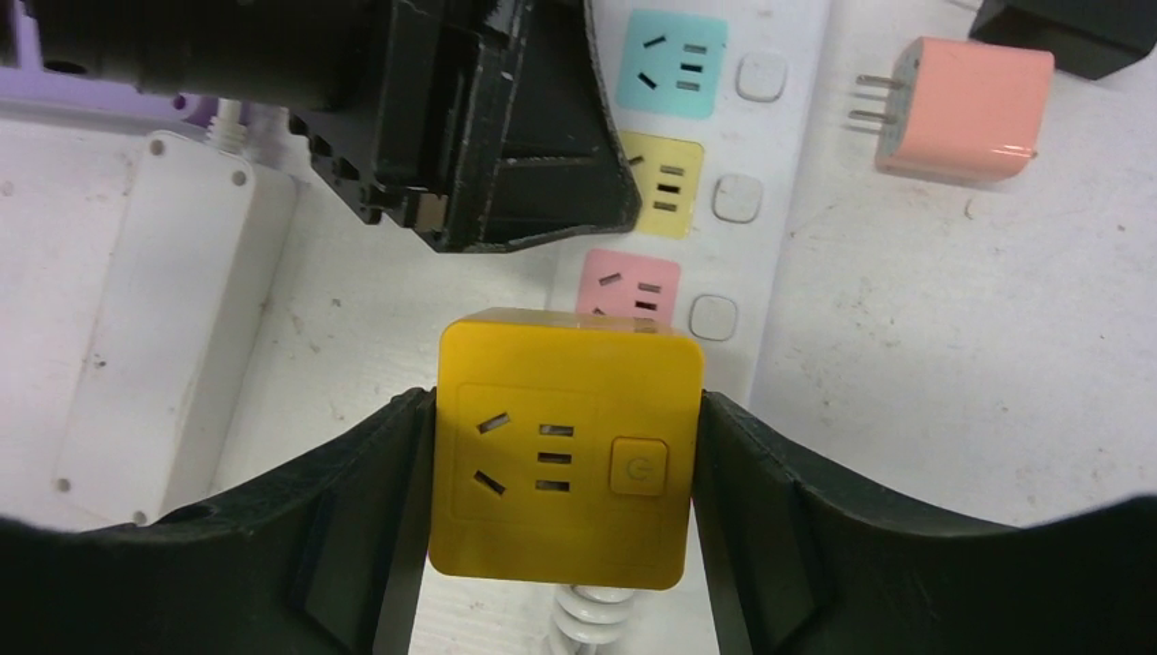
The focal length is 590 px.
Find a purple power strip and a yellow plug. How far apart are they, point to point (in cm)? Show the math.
Purple power strip: pixel (34, 85), depth ≈ 22.6 cm
Yellow plug: pixel (568, 388), depth ≈ 12.9 cm
Offset across the image ≈ 23.3 cm
Depth offset = 22.6 − 12.9 = 9.7 cm
Distance = √(offset across the image² + depth offset²) = √(23.3² + 9.7²) = 25.2 cm
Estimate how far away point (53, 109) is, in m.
0.26
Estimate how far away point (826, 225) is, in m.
0.23
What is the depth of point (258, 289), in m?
0.25
